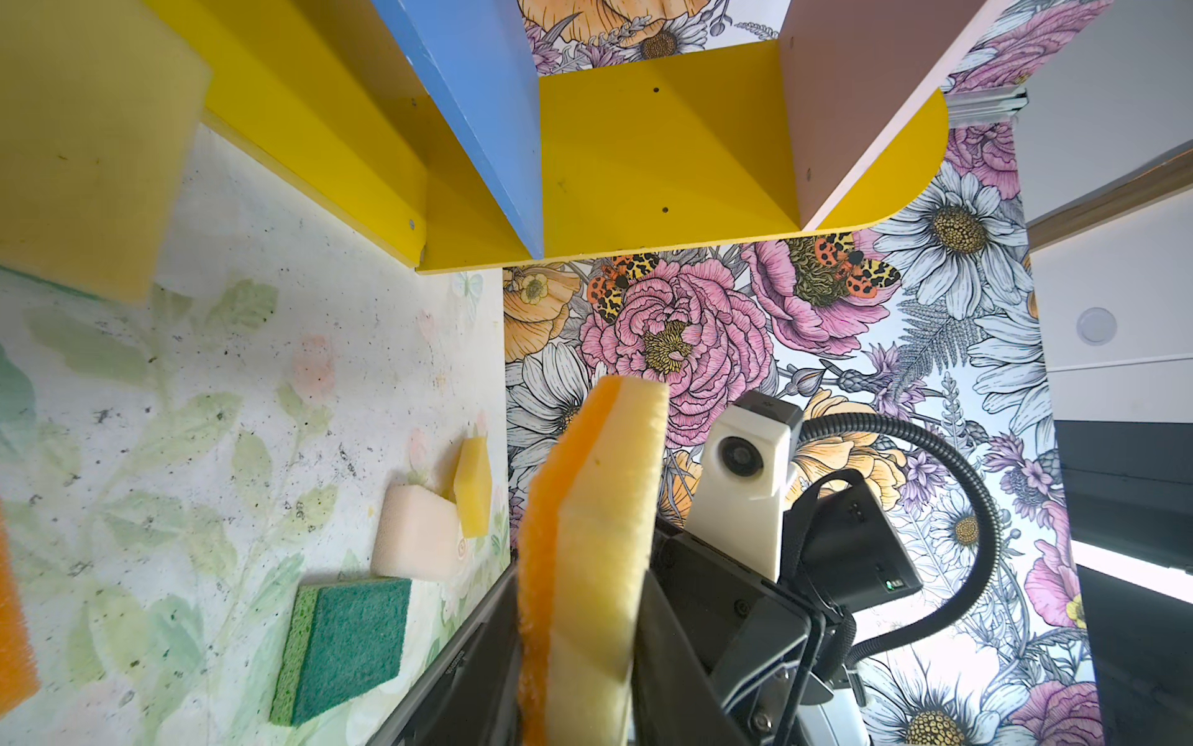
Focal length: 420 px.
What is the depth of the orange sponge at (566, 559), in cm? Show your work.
Real size: about 2.2 cm
Edge pixels: (519, 554), (646, 570)
Size in pixels = sqrt((646 - 519)^2 + (570 - 554)^2) = 128 px
Distance = focal length * real size / size in pixels = 420 * 2.2 / 128 = 7.2 cm
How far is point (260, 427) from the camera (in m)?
0.257
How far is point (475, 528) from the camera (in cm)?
47.9
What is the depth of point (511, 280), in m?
0.859
